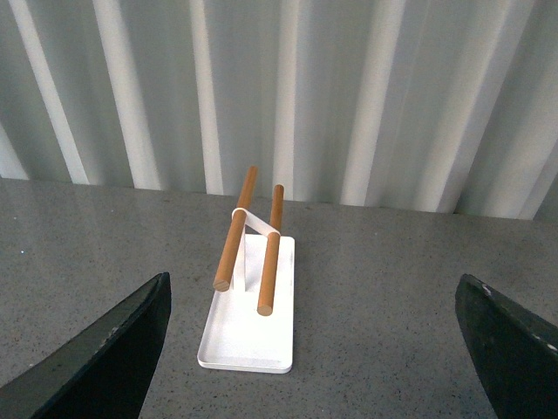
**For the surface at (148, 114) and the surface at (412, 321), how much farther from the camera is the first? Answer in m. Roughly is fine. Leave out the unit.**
0.19

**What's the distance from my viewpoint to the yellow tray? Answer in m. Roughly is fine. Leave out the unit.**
Not in frame

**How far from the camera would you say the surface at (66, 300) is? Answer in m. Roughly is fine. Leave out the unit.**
0.46

